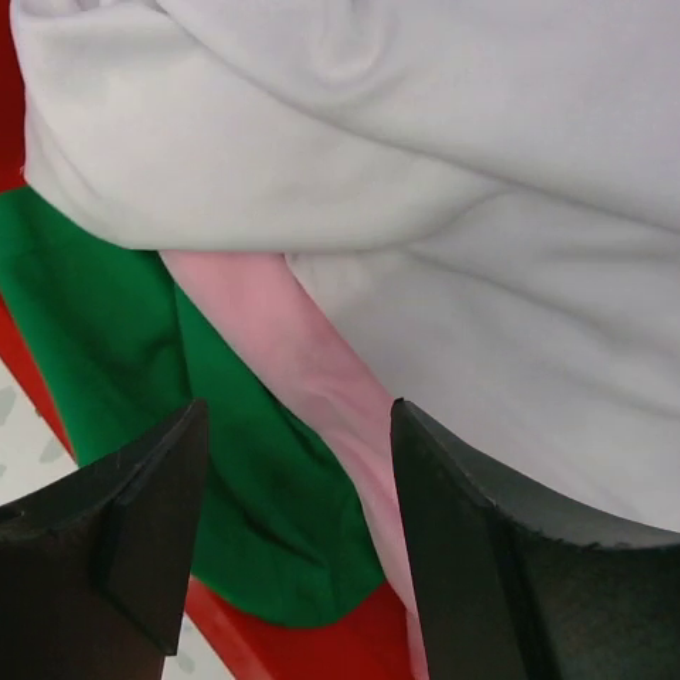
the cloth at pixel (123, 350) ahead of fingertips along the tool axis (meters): 0.05
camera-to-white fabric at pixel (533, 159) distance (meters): 0.15
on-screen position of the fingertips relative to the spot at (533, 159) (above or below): below
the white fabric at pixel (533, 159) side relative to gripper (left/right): right
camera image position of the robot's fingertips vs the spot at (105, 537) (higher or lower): higher
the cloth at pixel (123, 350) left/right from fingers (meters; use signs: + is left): 0.07
